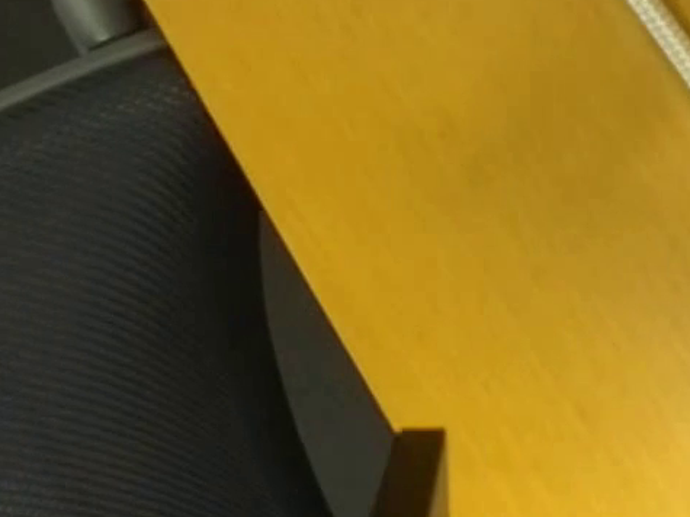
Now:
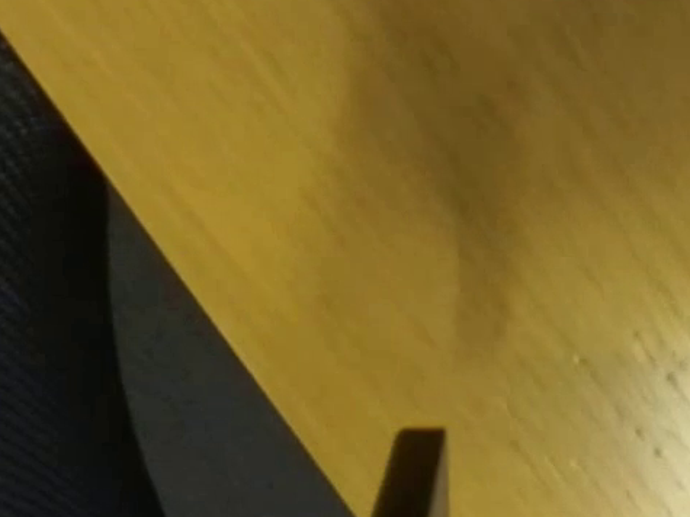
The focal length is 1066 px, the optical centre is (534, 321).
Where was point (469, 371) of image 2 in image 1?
[463, 326]
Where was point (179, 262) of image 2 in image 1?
[287, 229]
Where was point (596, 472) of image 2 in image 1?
[540, 405]
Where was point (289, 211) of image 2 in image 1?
[356, 206]
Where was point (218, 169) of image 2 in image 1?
[314, 173]
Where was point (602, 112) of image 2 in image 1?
[552, 170]
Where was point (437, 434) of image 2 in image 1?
on the gripper
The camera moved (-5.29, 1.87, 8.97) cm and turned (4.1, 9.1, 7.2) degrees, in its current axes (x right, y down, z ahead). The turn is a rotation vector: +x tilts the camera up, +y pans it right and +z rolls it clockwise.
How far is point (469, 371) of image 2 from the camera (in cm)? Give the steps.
Same point in image 1: (463, 326)
Lens distortion: small
Corrected for the turn = (463, 326) rotated by (-4.1, -9.1, -7.2) degrees = (296, 423)
Disparity in x = 296 - 469 = -173 px
Pixels from centre = 296 - 534 = -238 px
Depth = (focal length × move right - pixels from centre × move ahead) / disparity = (1066 × (-5.29) - (-238) × 8.97) / (-173) = (-5639.14 - (-2134.86)) / (-173) = -3504.28 / (-173) = 20.3 cm
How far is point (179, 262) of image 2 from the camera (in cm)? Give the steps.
Same point in image 1: (287, 229)
Lens distortion: small
Corrected for the turn = (287, 229) rotated by (-4.1, -9.1, -7.2) degrees = (96, 347)
Disparity in y = 347 - 262 = 85 px
Pixels from centre = 347 - 321 = 26 px
Depth = (focal length × move down - pixels from centre × move ahead) / disparity = (1066 × 1.87 - 26 × 8.97) / 85 = (1993.42 - 233.22) / 85 = 1760.2 / 85 = 20.7 cm
